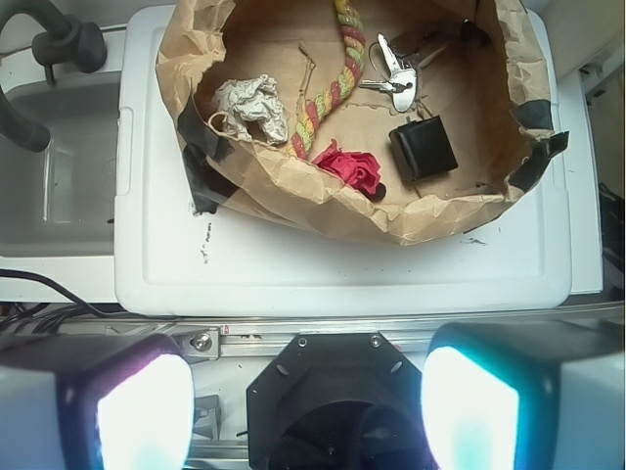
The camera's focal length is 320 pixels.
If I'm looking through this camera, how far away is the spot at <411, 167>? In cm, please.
roughly 26.2 centimeters
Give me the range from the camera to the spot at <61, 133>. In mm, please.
roughly 297 millimeters
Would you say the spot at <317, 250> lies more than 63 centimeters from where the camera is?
no
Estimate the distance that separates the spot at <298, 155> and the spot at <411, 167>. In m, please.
roughly 0.093 meters
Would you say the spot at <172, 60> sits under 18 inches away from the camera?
yes
